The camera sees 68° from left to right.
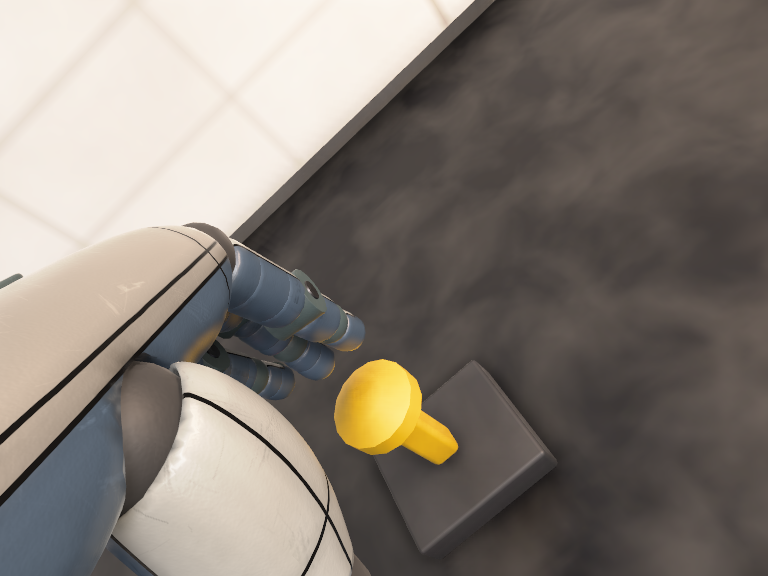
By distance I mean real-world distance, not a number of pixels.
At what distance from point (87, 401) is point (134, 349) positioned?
0.014 m

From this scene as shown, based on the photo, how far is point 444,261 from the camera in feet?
1.136

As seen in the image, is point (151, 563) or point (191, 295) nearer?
point (151, 563)

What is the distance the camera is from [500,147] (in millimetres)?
369

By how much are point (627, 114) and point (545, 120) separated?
0.051 m

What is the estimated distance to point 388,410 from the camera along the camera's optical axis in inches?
8.17

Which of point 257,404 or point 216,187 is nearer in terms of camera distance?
point 257,404

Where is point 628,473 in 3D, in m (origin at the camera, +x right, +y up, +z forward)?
(0.099, -0.075, 0.230)

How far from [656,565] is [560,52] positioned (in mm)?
313

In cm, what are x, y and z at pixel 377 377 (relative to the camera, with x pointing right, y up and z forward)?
(-0.2, -3.4, 21.5)

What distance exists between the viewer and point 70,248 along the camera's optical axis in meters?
0.424

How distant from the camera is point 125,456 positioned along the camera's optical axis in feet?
0.240

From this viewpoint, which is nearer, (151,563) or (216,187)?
(151,563)

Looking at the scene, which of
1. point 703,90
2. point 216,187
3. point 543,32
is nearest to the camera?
point 703,90

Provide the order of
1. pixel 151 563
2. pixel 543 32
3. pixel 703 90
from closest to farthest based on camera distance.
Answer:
pixel 151 563, pixel 703 90, pixel 543 32

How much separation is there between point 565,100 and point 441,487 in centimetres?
24.7

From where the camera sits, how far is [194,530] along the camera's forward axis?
0.249 ft

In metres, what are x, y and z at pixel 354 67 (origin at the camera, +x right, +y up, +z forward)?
(-0.022, 0.167, 0.430)

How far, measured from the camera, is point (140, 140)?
0.400m

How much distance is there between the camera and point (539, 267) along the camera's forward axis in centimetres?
30.4

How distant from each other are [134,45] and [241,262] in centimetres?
30.2

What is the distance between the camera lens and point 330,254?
0.414 m

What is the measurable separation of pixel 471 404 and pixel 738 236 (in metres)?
0.141
